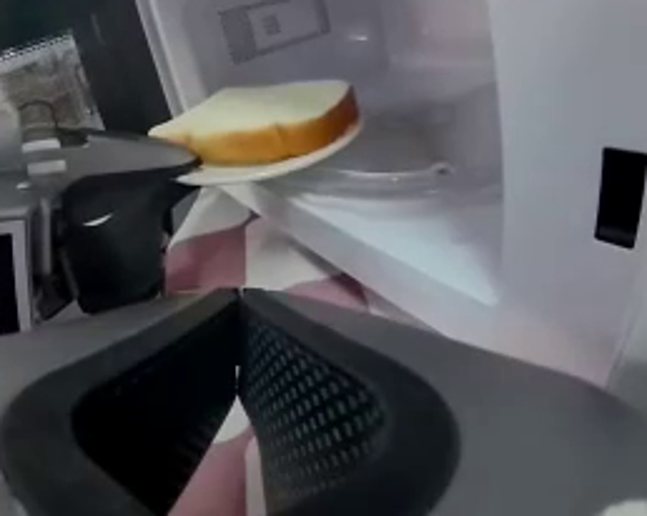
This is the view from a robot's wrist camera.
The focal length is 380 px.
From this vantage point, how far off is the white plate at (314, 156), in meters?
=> Roughly 0.21 meters
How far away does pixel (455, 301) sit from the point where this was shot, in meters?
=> Roughly 0.15 meters
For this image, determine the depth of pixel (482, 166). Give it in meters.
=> Roughly 0.20 meters
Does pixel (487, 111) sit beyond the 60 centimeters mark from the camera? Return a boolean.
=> False
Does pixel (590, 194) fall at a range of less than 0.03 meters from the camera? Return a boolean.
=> False
